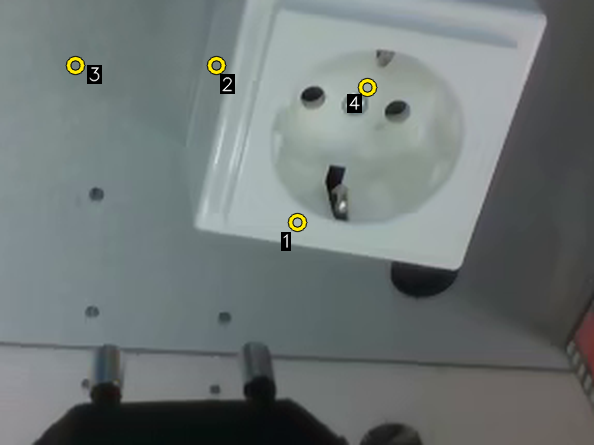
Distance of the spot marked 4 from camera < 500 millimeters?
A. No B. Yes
B. Yes
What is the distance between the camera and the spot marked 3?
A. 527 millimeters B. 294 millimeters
B. 294 millimeters
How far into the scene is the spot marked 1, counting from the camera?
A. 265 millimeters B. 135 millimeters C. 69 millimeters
A. 265 millimeters
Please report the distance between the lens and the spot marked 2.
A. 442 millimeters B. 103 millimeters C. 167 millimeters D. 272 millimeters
D. 272 millimeters
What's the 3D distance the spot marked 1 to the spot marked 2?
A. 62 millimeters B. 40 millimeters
B. 40 millimeters
